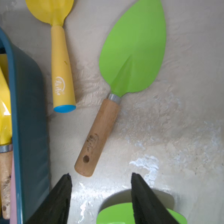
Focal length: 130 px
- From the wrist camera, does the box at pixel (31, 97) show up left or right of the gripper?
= left
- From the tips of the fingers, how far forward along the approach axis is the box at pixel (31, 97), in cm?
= 6.9
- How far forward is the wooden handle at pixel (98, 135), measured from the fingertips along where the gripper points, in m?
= 0.049
